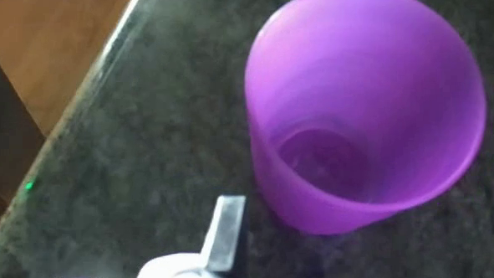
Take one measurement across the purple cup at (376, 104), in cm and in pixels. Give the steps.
Physical size ≈ 7.5 cm
Endpoints: (248, 121), (483, 90)
Size in pixels = √((483 - 248)² + (121 - 90)²) = 237 px
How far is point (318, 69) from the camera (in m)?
0.237
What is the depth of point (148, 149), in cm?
26.0
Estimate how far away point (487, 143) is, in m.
0.283
